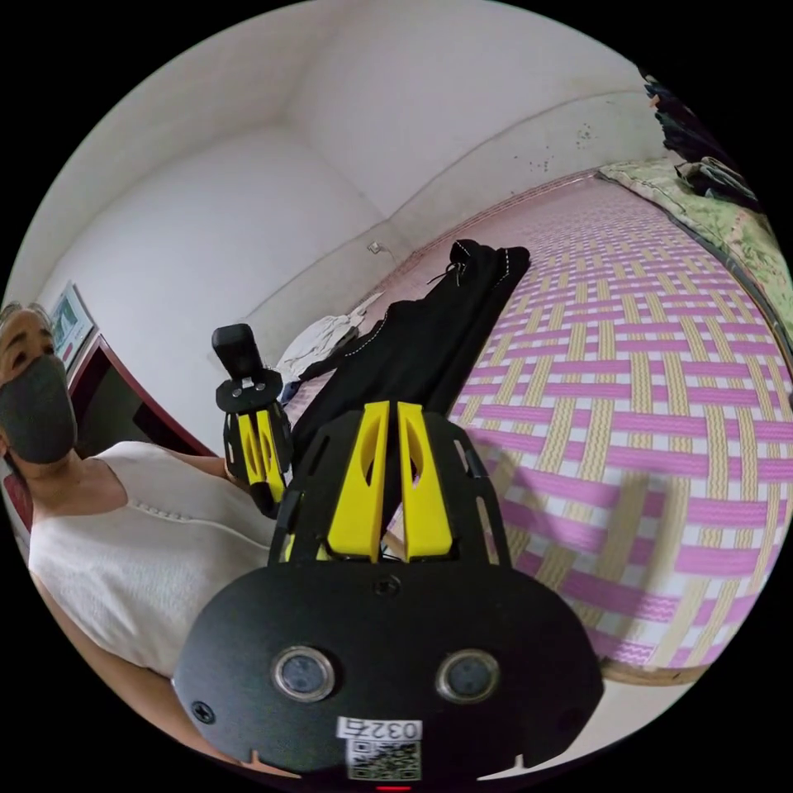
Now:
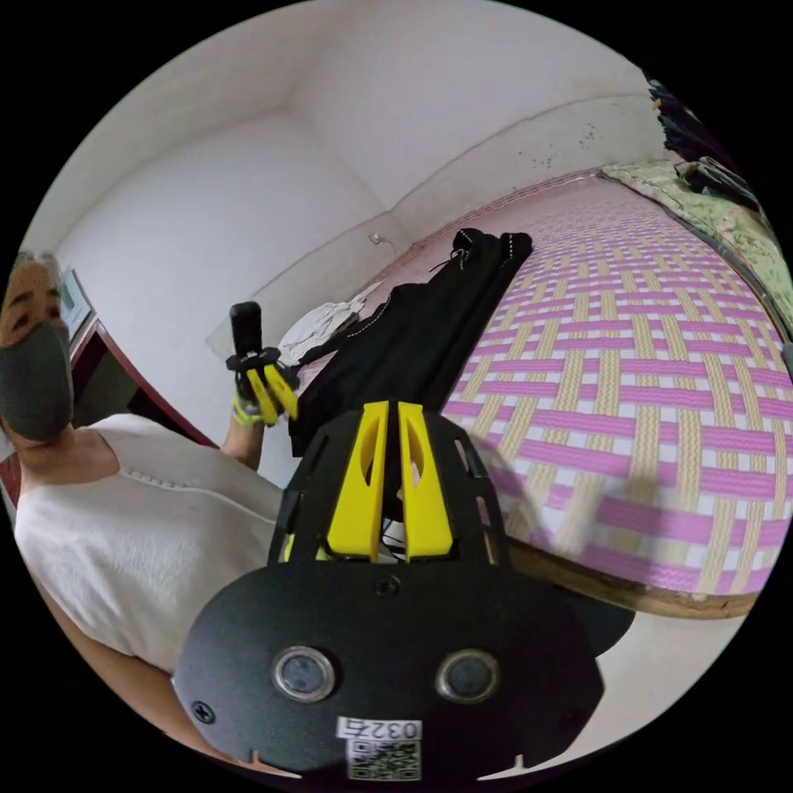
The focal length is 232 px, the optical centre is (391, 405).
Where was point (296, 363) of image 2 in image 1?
[297, 380]
